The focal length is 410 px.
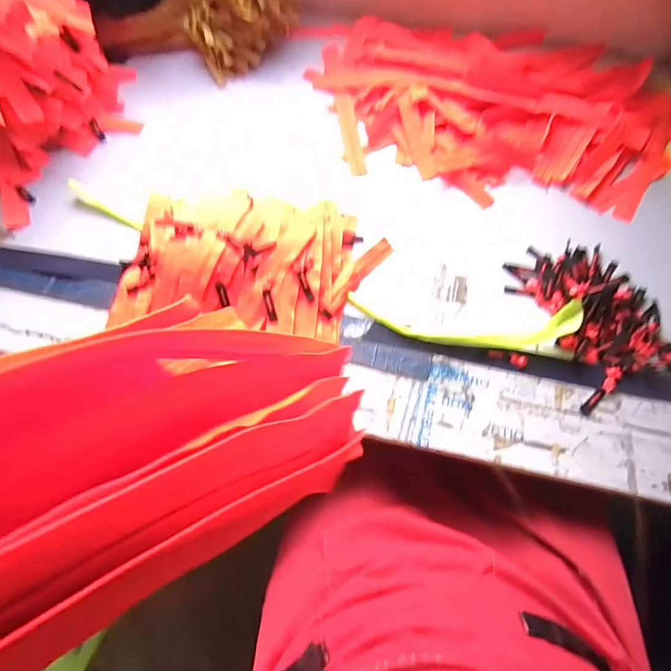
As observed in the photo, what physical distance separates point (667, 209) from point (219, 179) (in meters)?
0.759

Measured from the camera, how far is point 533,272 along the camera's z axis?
603 millimetres

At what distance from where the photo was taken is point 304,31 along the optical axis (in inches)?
33.75

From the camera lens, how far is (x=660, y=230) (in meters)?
0.615

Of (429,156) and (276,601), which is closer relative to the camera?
(276,601)

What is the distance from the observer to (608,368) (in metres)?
0.543

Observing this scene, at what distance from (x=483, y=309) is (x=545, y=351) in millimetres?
106

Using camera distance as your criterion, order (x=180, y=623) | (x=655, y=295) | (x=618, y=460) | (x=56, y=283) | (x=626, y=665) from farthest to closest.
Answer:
1. (x=180, y=623)
2. (x=56, y=283)
3. (x=655, y=295)
4. (x=618, y=460)
5. (x=626, y=665)

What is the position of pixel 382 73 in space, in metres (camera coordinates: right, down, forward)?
(0.096, -0.512, 0.774)

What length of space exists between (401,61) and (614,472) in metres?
0.793

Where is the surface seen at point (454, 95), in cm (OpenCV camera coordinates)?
(22.4, -44.5, 72.4)

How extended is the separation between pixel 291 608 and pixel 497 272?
52.7cm

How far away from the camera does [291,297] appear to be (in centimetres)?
58.1

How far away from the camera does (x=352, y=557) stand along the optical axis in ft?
1.640

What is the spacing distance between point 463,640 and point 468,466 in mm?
195

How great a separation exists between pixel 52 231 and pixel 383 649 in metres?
0.744

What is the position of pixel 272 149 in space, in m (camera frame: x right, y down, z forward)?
(-0.111, -0.342, 0.753)

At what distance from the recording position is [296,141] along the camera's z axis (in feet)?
2.501

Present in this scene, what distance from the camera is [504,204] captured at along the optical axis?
0.674 metres

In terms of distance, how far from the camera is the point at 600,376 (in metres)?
0.541

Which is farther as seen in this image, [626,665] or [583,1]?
[583,1]

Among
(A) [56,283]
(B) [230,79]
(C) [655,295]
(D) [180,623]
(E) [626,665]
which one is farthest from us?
(D) [180,623]

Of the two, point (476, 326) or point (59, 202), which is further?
point (59, 202)
